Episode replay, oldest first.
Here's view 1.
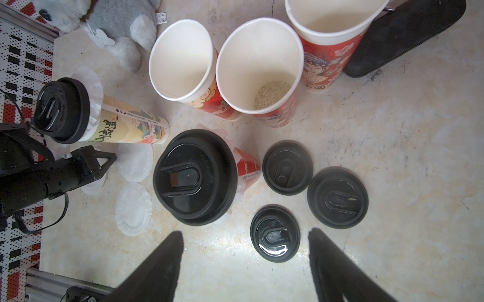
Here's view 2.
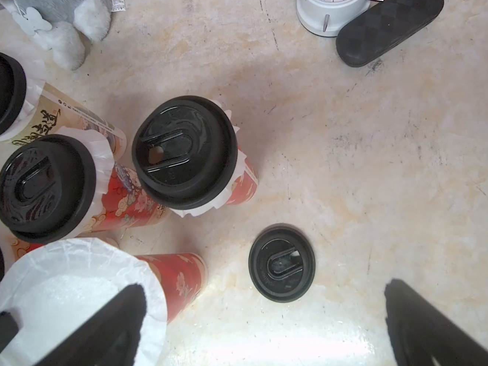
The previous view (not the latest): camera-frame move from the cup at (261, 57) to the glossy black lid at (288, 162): 5.7 cm right, 12.8 cm down and 8.9 cm forward
